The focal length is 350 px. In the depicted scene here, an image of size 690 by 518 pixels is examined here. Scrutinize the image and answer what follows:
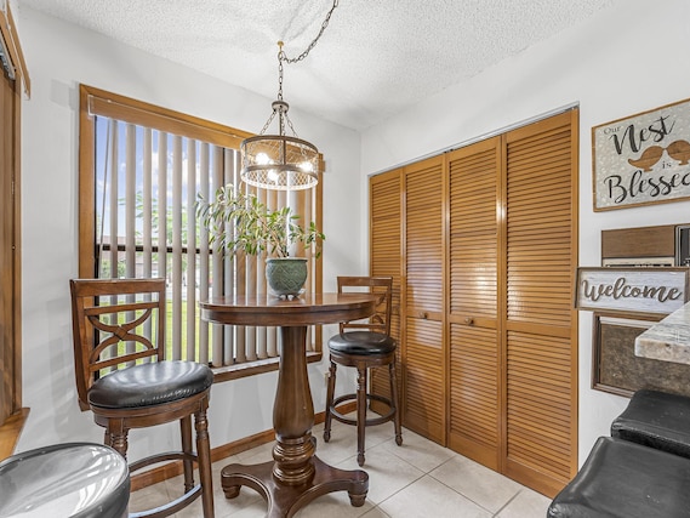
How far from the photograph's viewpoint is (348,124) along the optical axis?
10.2 ft

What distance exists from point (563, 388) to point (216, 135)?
8.50 ft

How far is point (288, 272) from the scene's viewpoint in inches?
71.1

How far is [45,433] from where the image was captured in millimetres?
1773

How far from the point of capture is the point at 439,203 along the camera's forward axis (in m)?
2.56

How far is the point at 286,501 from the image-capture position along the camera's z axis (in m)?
1.68

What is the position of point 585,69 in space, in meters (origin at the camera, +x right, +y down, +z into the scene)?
(1.25, -0.98, 1.80)

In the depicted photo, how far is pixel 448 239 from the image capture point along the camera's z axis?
8.14 feet

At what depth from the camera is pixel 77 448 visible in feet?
2.90

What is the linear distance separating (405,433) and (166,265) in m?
2.08

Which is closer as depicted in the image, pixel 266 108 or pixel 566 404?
pixel 566 404

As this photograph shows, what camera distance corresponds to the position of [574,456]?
5.92 ft

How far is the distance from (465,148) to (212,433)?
2.53 meters

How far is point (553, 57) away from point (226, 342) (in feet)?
8.69

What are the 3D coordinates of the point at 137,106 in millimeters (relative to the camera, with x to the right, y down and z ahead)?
(-1214, -895, 2066)

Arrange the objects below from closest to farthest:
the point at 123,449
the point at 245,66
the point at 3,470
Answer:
the point at 3,470
the point at 123,449
the point at 245,66

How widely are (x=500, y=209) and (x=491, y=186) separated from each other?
171 millimetres

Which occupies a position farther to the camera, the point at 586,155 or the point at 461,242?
the point at 461,242

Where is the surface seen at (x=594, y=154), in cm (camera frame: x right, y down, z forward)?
(126, -53, 175)

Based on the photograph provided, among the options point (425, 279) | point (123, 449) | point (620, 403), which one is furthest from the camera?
point (425, 279)

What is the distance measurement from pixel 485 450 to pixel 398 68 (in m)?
2.50

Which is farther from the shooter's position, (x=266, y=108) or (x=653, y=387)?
(x=266, y=108)

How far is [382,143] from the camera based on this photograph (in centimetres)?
303
